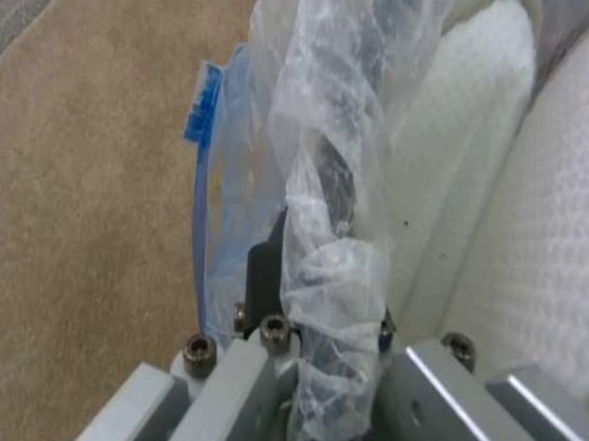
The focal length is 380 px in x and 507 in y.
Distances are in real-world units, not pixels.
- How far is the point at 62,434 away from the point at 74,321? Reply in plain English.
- Straight-line distance, the point at 62,434 to the point at 74,321: 8.6 cm.
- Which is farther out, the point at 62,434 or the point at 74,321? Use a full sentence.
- Of the point at 62,434 and the point at 74,321, the camera is farther from the point at 74,321.
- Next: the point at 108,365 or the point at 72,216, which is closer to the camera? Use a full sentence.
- Of the point at 108,365 and the point at 72,216, the one in front from the camera's view is the point at 108,365.
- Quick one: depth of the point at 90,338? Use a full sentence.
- The range from the camera to the point at 90,338 is 36.7 cm.
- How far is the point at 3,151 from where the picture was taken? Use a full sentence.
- The camera is separated from the point at 3,151 by 45.1 cm.
